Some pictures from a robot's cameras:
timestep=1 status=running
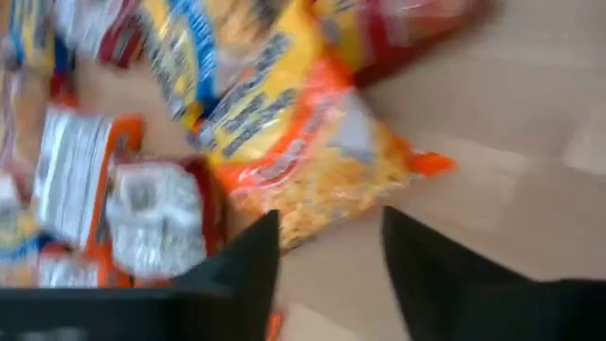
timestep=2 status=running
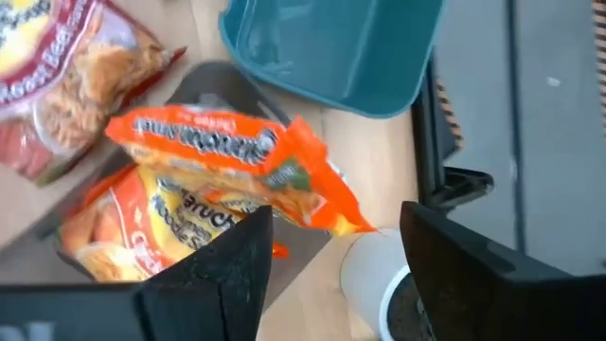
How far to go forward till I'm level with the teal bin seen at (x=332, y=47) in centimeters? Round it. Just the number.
20

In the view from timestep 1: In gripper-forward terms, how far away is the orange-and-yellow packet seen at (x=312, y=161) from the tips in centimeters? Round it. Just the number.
5

